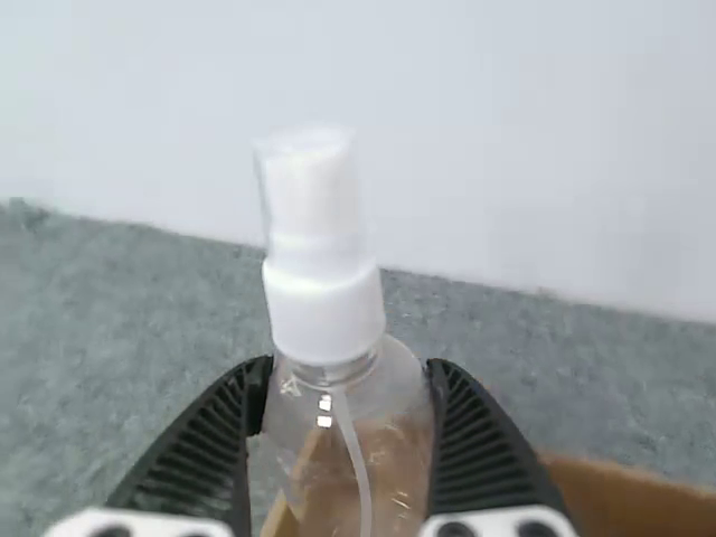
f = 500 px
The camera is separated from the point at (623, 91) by 26.6 centimetres.
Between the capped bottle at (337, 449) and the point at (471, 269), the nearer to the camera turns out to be the capped bottle at (337, 449).
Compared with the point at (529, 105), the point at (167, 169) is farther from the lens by 9.8 centimetres.
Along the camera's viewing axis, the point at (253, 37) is 30.1 centimetres out.
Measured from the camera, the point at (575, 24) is 25.3 centimetres away.
